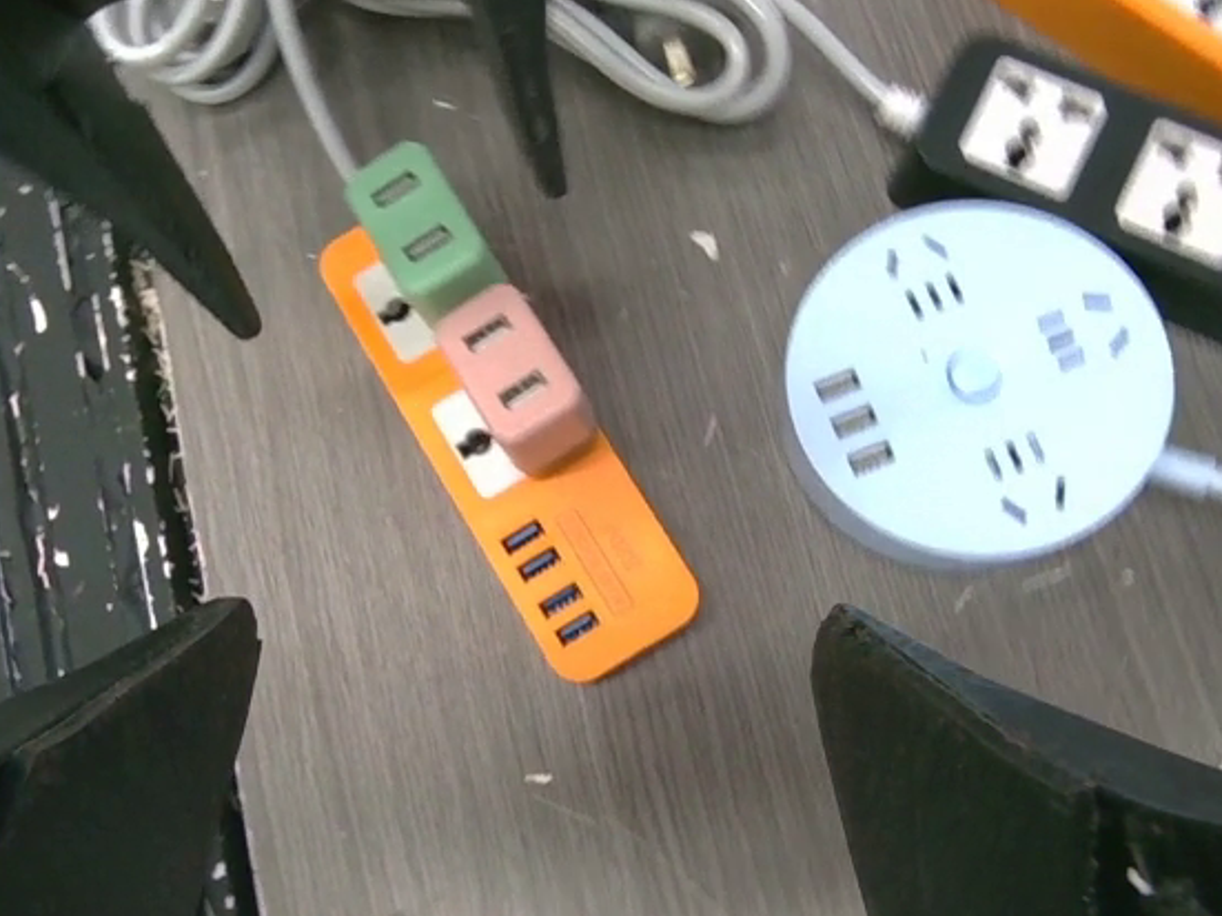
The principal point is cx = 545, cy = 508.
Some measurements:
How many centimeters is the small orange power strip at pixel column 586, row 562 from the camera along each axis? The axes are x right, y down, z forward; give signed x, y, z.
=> (1.2, 1.6, 28.0)
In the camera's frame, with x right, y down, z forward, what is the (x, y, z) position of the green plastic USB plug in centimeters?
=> (-2.8, -6.6, 24.9)
